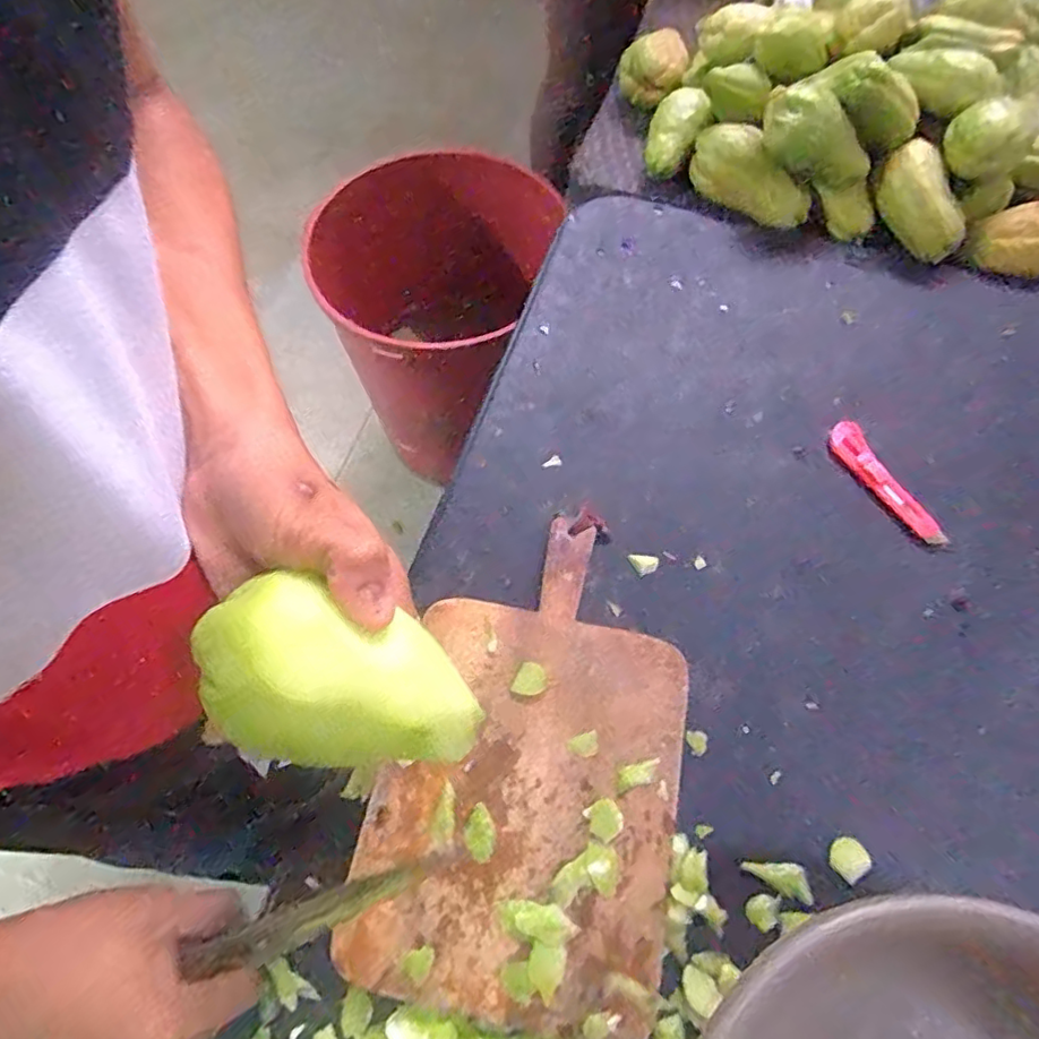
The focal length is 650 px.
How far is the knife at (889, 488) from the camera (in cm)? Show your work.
Edges: (835, 424), (936, 547)
Actual size across the view ≈ 15.7 cm
Apparent size = √((936 - 835)² + (547 - 424)²) = 159 px
Distance from the camera = focal length · actual size / apparent size = 650 · 15.7 / 159 = 64.2 cm
